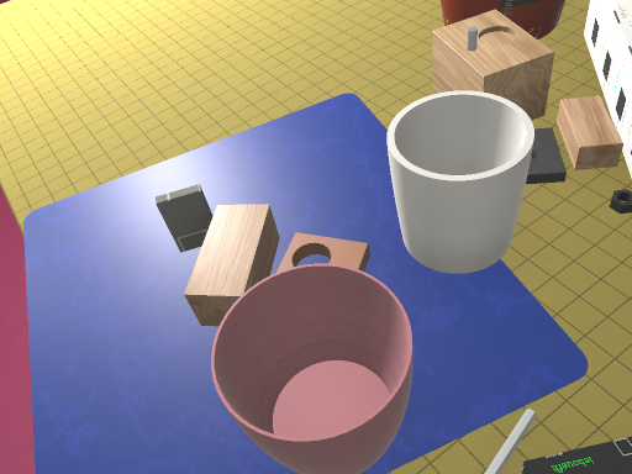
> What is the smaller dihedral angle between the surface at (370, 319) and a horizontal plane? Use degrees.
83
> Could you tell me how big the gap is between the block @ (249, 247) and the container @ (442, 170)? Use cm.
9.4
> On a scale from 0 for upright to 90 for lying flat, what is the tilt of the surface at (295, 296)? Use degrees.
4
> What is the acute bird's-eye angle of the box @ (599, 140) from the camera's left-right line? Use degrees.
87
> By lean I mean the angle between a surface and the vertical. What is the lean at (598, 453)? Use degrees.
67
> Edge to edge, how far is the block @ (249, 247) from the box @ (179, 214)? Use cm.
0.6
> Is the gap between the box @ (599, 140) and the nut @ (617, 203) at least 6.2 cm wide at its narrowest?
Nope.
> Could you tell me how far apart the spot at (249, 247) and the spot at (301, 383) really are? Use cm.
10.2
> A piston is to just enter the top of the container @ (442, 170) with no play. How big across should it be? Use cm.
8.1
